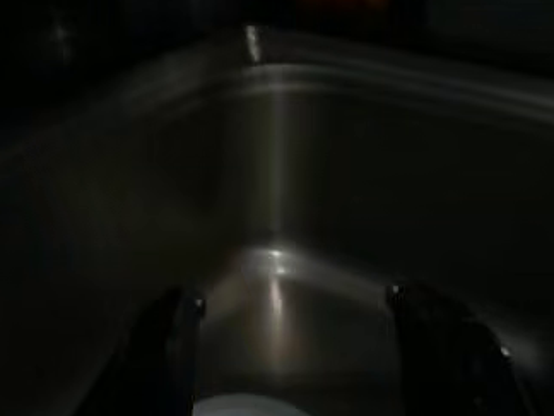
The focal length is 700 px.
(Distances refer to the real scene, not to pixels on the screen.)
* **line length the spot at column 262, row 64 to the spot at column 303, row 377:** 245 mm
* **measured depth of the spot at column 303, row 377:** 517 mm
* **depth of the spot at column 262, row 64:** 559 mm
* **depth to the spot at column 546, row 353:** 511 mm
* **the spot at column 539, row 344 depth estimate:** 516 mm
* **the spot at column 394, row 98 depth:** 528 mm
